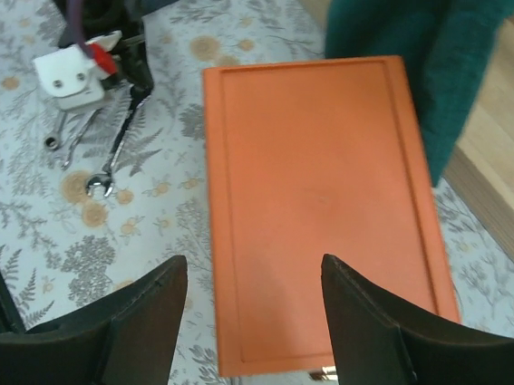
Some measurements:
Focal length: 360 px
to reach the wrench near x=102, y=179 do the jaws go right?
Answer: No.
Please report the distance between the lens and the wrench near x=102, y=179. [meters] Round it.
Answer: 0.41 metres.
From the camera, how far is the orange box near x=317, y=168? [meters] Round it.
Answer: 0.26 metres.
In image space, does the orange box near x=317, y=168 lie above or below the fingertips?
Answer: Above.
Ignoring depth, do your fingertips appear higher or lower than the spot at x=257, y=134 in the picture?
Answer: Lower.
